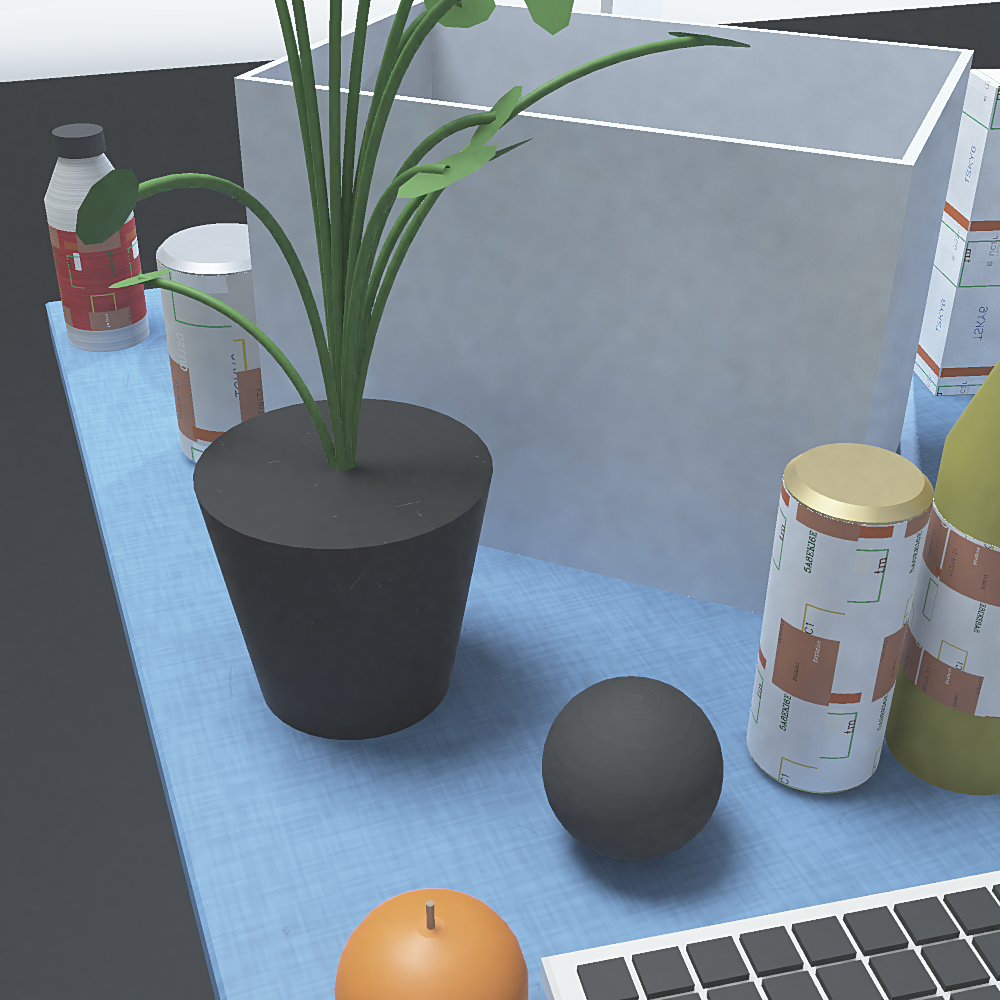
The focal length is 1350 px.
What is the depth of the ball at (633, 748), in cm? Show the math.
True size ≈ 6.5 cm
Endpoints: (633, 676), (633, 860)
Size in pixels = 860 − 676 = 184 px
Distance = focal length × true size / size in pixels = 1350 × 6.5 / 184 = 47.7 cm
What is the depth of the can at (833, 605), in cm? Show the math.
True size ≈ 13.8 cm
Endpoints: (795, 788), (867, 445)
Size in pixels = √((867 − 795)² + (788 − 445)²) = 350 px
Distance = focal length × true size / size in pixels = 1350 × 13.8 / 350 = 53.2 cm
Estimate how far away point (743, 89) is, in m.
0.72
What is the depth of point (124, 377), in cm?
84.2
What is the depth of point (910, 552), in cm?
47.7
